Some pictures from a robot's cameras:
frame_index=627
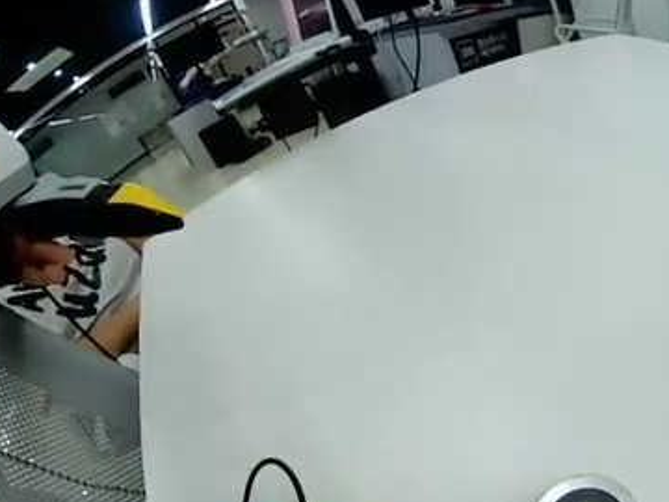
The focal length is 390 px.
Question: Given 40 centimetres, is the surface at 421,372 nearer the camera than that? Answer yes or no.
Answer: yes

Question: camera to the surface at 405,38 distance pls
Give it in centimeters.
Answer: approx. 196.1 centimetres

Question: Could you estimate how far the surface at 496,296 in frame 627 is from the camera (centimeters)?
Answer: approx. 19.5 centimetres

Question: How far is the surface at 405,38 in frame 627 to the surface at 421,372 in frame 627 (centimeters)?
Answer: approx. 222.2 centimetres

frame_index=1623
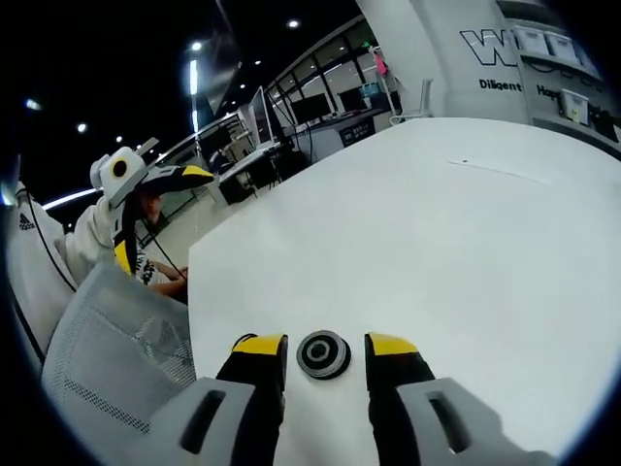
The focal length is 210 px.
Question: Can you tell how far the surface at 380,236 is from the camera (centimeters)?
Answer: approx. 26.0 centimetres

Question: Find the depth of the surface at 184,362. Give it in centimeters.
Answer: approx. 20.5 centimetres

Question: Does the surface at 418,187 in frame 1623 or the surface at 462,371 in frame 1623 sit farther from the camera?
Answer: the surface at 418,187 in frame 1623

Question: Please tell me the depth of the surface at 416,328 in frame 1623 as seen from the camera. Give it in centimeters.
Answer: approx. 14.7 centimetres

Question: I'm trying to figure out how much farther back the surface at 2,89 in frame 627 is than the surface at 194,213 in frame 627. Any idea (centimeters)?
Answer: approx. 278.7 centimetres

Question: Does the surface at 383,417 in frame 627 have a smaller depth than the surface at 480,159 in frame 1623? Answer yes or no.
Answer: yes

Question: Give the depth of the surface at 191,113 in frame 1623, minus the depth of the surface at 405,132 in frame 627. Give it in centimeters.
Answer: 307.7 centimetres

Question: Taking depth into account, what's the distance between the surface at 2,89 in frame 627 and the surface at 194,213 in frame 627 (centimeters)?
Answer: approx. 516.9 centimetres

